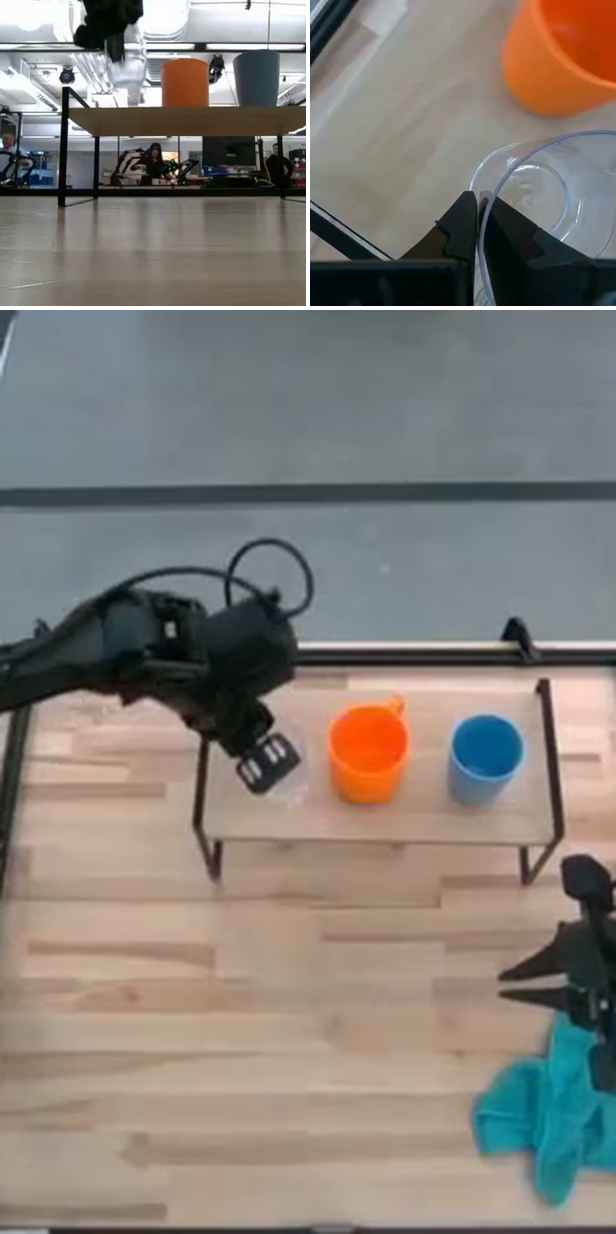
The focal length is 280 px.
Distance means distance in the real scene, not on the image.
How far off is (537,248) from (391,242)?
0.627ft

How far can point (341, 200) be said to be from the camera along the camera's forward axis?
0.233 metres

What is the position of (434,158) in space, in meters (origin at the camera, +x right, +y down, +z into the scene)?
(-0.026, 0.005, 0.245)

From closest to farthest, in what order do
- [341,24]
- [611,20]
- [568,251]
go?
1. [568,251]
2. [611,20]
3. [341,24]

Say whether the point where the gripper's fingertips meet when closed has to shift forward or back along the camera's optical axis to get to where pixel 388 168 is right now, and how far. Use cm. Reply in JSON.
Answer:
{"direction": "forward", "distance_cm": 13.1}

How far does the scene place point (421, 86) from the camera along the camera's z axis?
0.255 meters

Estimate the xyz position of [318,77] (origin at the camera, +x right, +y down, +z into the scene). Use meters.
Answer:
(-0.191, -0.100, 0.355)

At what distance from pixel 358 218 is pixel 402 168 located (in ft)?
0.184

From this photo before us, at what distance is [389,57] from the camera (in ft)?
0.846

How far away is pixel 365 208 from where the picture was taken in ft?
0.764

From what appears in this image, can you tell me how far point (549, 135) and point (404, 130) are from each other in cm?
13.3

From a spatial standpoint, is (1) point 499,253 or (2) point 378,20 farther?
(2) point 378,20

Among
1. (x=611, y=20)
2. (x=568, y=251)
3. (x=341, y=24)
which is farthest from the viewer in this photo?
(x=341, y=24)

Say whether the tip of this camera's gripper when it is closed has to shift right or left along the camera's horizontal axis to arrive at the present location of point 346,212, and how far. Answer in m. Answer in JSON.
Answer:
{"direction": "left", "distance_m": 0.106}

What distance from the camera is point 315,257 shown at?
346mm

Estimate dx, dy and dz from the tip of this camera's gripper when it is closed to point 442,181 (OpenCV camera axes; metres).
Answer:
(-0.024, 0.005, 0.132)

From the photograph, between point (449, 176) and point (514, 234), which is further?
point (449, 176)

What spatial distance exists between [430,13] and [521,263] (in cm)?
26.7

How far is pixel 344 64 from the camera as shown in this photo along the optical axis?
1.186ft

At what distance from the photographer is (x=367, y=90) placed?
25.0 centimetres

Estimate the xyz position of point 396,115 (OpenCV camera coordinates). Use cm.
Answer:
(-6.1, -3.4, 24.9)

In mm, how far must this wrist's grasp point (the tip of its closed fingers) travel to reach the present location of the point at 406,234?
142

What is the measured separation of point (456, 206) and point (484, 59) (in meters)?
0.207

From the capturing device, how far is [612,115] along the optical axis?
15.10 inches

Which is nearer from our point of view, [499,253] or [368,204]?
[499,253]

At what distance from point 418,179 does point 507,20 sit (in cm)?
17.7

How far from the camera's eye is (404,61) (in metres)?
0.258
